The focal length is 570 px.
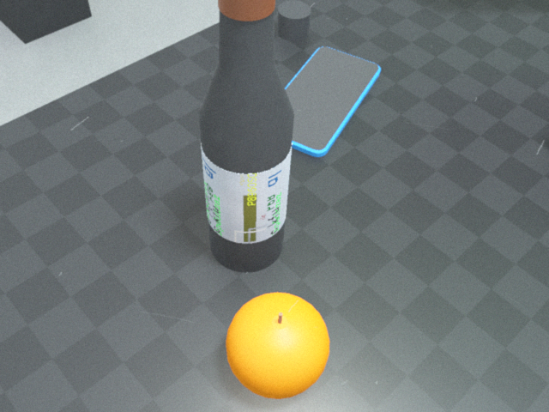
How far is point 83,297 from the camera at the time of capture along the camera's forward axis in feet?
1.40

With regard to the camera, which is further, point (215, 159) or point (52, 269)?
point (52, 269)

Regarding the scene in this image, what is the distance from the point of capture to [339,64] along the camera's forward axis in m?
0.60

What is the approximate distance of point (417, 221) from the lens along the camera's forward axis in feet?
1.59

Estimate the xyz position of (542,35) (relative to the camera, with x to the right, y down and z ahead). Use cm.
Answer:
(31.5, -20.0, 66.6)

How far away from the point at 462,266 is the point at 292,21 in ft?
1.07

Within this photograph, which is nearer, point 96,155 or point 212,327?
point 212,327

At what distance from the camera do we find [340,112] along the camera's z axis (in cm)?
55.6

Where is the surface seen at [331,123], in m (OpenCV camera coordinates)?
(0.055, -0.080, 0.545)

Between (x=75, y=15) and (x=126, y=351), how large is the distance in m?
2.10

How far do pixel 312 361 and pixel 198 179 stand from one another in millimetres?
216

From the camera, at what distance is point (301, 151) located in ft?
1.74

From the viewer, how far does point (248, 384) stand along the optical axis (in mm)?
355

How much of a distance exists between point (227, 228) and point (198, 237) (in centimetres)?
6.7

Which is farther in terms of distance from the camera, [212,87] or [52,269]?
[52,269]

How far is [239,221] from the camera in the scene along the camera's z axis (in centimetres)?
39.4

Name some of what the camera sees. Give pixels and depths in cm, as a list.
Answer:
- phone (327, 97): 56.9 cm
- cylinder (293, 21): 62.0 cm

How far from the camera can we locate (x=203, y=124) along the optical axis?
13.60 inches
